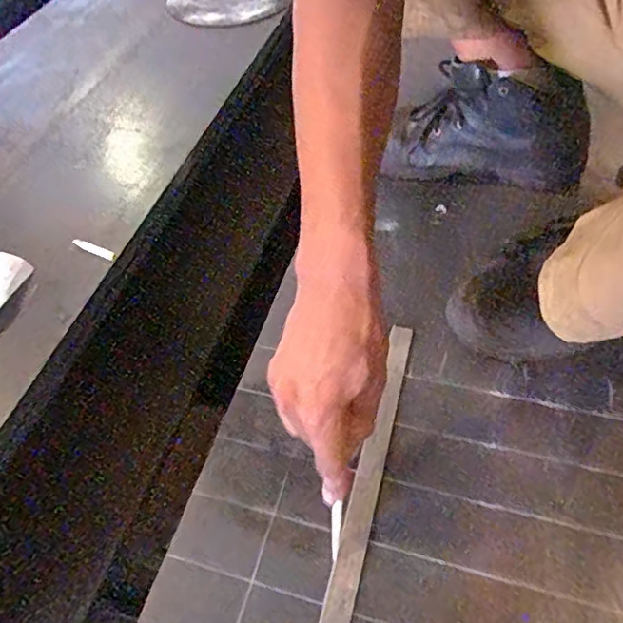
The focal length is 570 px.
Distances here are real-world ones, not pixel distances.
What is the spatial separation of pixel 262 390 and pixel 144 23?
0.874 m

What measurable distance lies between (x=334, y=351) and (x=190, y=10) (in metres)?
0.961

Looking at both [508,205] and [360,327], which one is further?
[508,205]

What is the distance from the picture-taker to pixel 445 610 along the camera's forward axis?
0.415 meters

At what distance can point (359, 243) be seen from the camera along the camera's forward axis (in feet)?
1.159

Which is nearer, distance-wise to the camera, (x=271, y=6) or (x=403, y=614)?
(x=403, y=614)

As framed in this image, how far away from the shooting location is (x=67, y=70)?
1.000 meters

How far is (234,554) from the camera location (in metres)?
0.437

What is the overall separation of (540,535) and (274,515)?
0.202 m

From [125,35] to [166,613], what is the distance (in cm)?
100.0

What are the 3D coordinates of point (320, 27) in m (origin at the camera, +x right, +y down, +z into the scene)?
(0.006, -0.190, 0.369)

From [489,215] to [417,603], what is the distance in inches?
15.97

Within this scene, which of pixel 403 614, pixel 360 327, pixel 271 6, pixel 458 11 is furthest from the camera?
pixel 271 6

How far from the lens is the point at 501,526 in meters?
0.447

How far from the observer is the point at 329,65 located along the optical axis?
1.216 ft

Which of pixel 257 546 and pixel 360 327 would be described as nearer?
pixel 360 327

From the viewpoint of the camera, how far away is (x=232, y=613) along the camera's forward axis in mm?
414

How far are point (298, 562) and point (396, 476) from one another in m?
0.102

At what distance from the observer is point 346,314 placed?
0.347 meters

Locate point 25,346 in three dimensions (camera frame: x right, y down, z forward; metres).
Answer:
(-0.309, 0.038, 0.607)

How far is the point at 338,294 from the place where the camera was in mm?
349

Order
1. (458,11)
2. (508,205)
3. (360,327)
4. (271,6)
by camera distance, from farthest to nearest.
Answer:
(271,6), (508,205), (458,11), (360,327)

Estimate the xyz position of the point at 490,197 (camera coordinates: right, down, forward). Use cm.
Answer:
(20.2, -13.0, 63.7)
